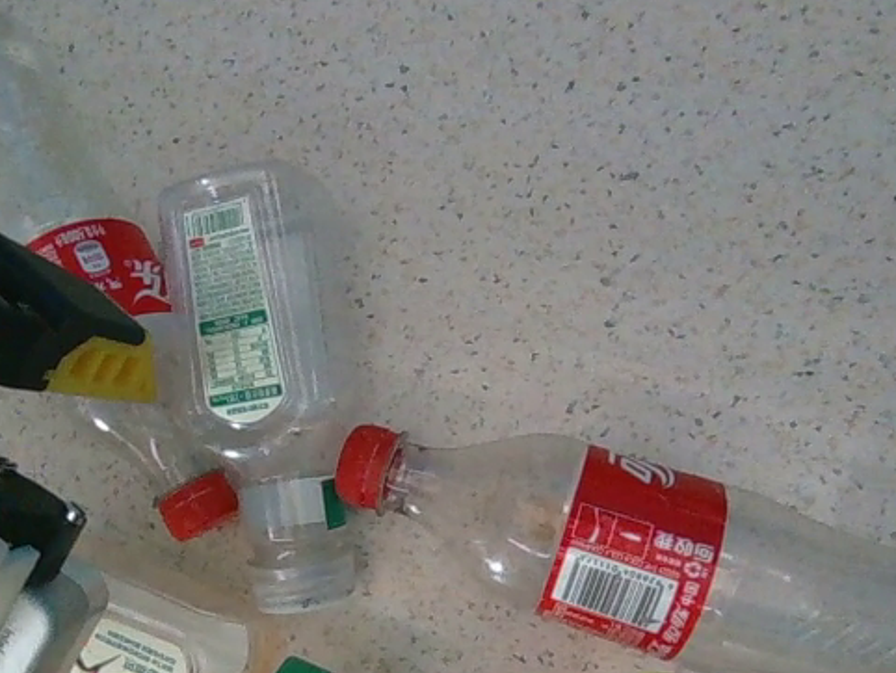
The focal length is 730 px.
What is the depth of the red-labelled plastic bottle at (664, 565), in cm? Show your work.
Physical size ≈ 5.7 cm
Opposite edges: (638, 648), (693, 476)
Apparent size = √((693 − 638)² + (648 − 476)²) = 181 px
Distance from the camera = focal length × physical size / apparent size = 730 × 5.7 / 181 = 23.0 cm
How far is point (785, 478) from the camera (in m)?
0.27
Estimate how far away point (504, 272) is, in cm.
29.8
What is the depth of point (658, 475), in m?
0.23
